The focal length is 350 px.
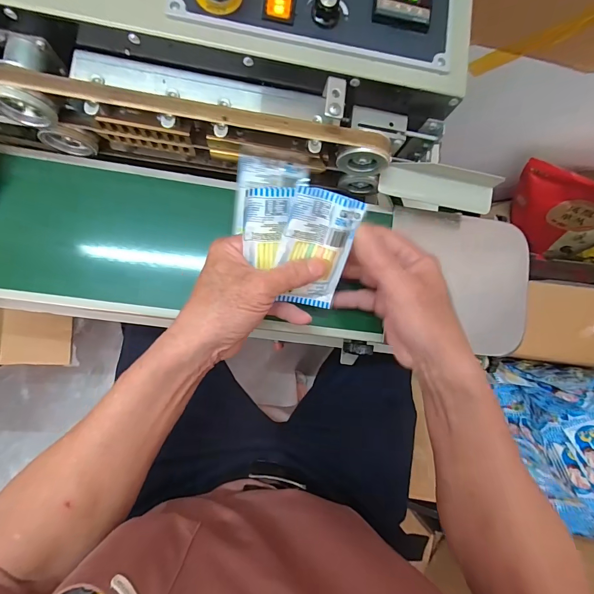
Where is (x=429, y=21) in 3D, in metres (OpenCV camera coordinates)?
(0.109, -0.226, 0.290)

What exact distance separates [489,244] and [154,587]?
17.13 inches

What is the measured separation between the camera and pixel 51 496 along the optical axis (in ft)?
0.814

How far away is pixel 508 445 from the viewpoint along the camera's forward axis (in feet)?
0.917

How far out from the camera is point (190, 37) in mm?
280

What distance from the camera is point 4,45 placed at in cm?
28.7

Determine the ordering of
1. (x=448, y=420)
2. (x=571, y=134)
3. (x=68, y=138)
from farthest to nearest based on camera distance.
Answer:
(x=571, y=134), (x=68, y=138), (x=448, y=420)

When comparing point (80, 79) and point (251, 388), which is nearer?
point (80, 79)

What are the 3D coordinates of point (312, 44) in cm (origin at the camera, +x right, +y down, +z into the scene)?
(1.3, -20.5, 28.6)

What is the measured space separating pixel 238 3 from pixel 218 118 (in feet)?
0.282

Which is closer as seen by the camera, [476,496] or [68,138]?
[476,496]

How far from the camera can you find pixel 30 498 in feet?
0.804

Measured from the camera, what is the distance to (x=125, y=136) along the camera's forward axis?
337 millimetres

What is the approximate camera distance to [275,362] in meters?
1.006

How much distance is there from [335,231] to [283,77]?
0.137m

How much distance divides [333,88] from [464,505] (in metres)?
0.363

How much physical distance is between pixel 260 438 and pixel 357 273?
277 mm

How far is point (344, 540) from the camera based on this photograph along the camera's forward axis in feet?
0.940

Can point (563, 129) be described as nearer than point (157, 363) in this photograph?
No

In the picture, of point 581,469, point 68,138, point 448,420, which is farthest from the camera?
point 581,469

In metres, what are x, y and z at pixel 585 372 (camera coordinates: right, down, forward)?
(0.530, 0.139, 0.648)

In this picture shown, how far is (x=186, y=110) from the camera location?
294mm

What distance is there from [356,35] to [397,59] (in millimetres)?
39
